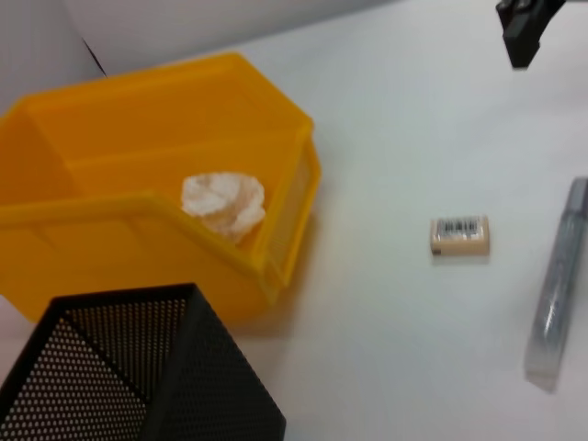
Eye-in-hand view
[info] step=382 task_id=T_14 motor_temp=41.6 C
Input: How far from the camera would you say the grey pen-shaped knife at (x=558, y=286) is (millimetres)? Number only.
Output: 280
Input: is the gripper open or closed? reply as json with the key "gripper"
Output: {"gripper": "open"}
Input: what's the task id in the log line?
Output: T_14
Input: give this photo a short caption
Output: yellow bin and small items on a white table
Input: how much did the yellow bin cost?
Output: can't tell from a photo
